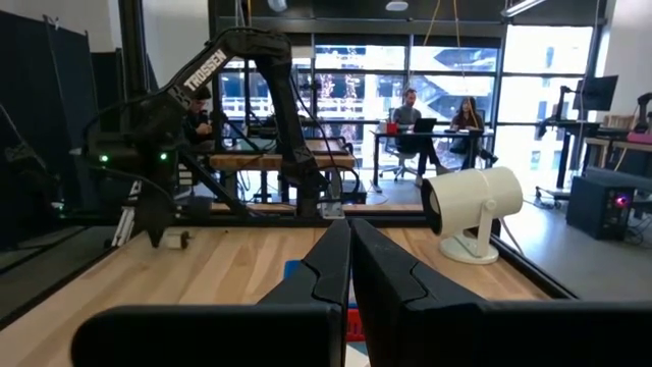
<question>Please tell me the depth of pixel (x=511, y=97) as seen from the camera. Give it in metres.</question>
<answer>It's roughly 4.22 m from the lens.</answer>
<question>Please tell me the depth of the big white cylinder near (x=474, y=204) as seen from the camera. Give it in metres.</question>
<answer>It's roughly 0.56 m from the lens.</answer>
<question>Please tell me the depth of pixel (x=202, y=161) as seen from the camera. Give it in metres.</question>
<answer>It's roughly 1.82 m from the lens.</answer>
<question>Please tell me the depth of pixel (x=387, y=249) as seen from the camera. Give it in metres.</question>
<answer>It's roughly 0.08 m from the lens.</answer>
